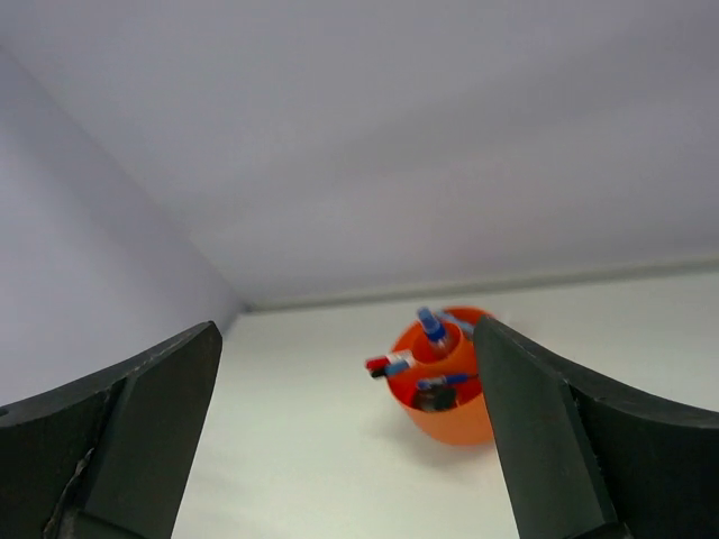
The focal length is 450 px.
Relative to the camera, the surface at (103, 303) sits at a depth of 80.3 cm.
Between the surface at (264, 40) and the surface at (342, 390), the lens is nearest to the surface at (264, 40).
The camera's distance to the surface at (473, 257) comes out to 67.4 cm.
Out of the surface at (648, 430) and the surface at (25, 39), closest to the camera is the surface at (648, 430).
